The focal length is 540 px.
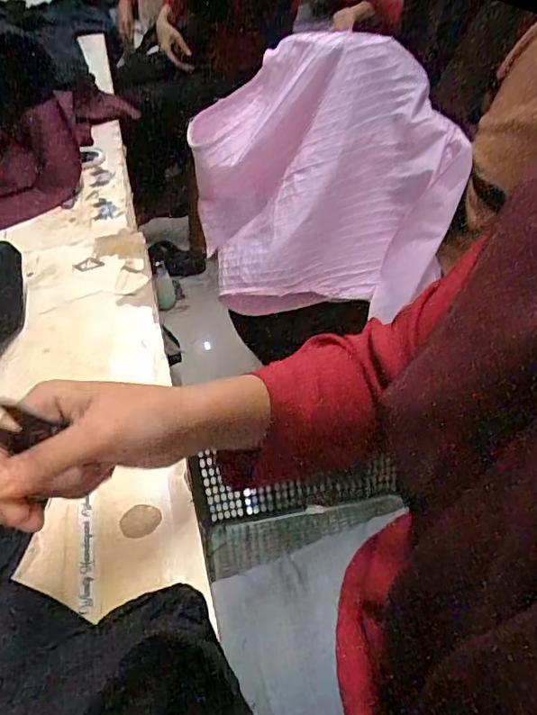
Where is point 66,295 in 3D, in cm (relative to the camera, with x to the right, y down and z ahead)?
(-20.6, -6.3, 54.5)

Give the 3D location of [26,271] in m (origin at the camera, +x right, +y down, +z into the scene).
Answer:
(-0.264, -0.094, 0.583)

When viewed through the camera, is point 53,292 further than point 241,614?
Yes

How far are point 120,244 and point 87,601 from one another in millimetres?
405

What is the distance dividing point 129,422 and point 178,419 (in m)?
0.03

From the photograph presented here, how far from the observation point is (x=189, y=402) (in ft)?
0.96

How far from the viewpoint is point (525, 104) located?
27.04 inches

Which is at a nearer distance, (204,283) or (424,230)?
(424,230)

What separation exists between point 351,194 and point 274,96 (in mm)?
171

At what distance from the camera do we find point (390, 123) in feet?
2.44

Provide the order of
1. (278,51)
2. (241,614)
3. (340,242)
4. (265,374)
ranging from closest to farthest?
(265,374) < (241,614) < (278,51) < (340,242)

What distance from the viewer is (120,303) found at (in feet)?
1.76

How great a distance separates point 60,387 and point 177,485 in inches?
5.17

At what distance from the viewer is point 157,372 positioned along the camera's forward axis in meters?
0.47

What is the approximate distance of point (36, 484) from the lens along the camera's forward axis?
0.782 feet

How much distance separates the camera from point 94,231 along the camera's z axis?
25.27 inches

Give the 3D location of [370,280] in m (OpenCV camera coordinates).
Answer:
(0.165, -0.124, 0.864)

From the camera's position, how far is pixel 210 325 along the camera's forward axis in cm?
184.0

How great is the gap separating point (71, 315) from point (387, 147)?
1.656ft

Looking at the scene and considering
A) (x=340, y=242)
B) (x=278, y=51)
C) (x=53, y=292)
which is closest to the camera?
(x=53, y=292)

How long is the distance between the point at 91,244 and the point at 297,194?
29.9cm

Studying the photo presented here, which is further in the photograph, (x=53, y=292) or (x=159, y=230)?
(x=159, y=230)

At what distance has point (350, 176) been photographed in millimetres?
763
